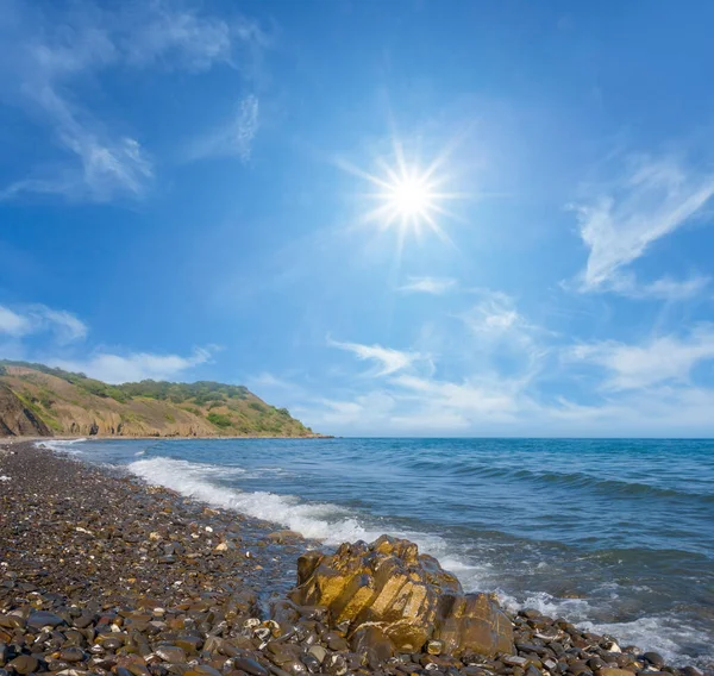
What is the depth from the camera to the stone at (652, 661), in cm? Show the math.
Edge pixels: (644, 653), (662, 666)
Actual size across the view ≈ 29.8 cm
Size in pixels = √((662 - 644)² + (666 - 653)²) = 22 px
Focal length ≈ 460 px
Depth = focal length × actual size / size in pixels = 460 × 29.8 / 22 = 623.1 cm
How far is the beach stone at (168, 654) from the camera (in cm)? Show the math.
Edge pixels: (155, 653), (185, 655)
Actual size across the view ≈ 34.5 cm
Size in pixels = √((185 - 155)² + (655 - 653)²) = 30 px
Depth = focal length × actual size / size in pixels = 460 × 34.5 / 30 = 529.0 cm
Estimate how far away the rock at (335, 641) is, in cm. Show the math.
Edge pixels: (322, 640), (346, 640)
Actual size across the view ≈ 29.9 cm
Size in pixels = 346 - 322 = 24 px
Depth = focal length × actual size / size in pixels = 460 × 29.9 / 24 = 573.1 cm
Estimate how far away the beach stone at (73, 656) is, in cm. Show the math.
Edge pixels: (58, 655), (86, 654)
Actual size across the view ≈ 29.1 cm
Size in pixels = √((86 - 58)² + (655 - 654)²) = 28 px
Depth = focal length × actual size / size in pixels = 460 × 29.1 / 28 = 478.1 cm
